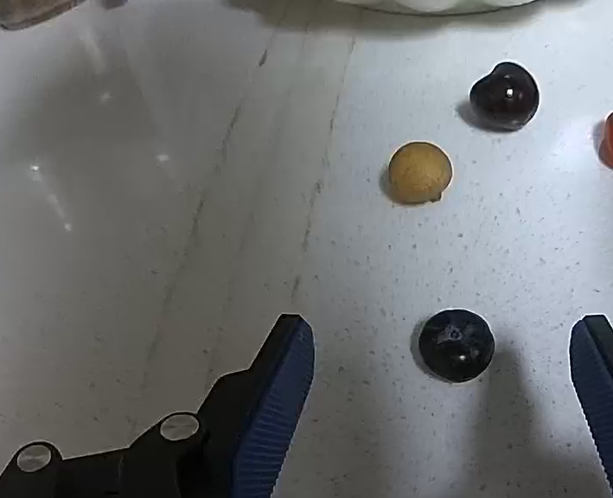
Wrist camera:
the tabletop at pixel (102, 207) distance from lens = 9.2 in.
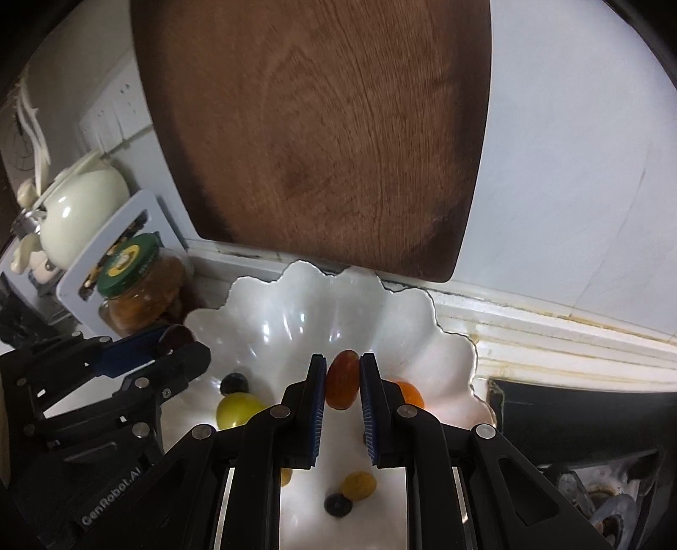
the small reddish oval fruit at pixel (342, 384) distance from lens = 4.6 in.
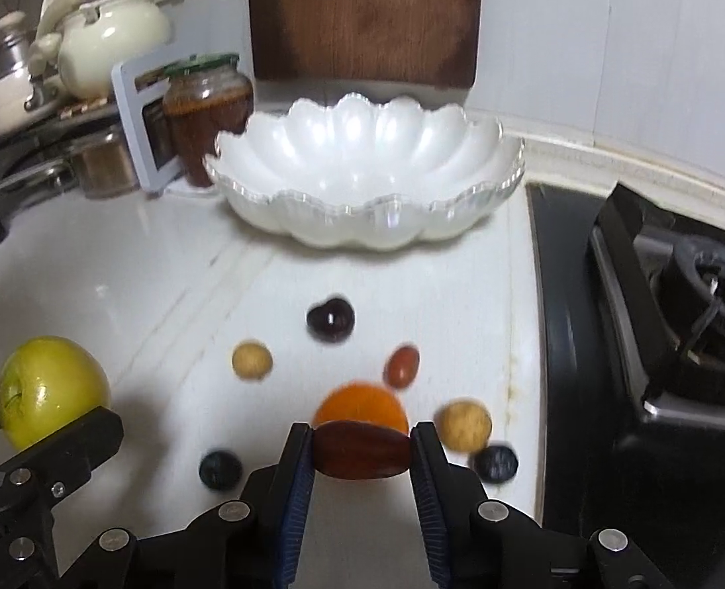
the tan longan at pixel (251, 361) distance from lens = 8.6 in.
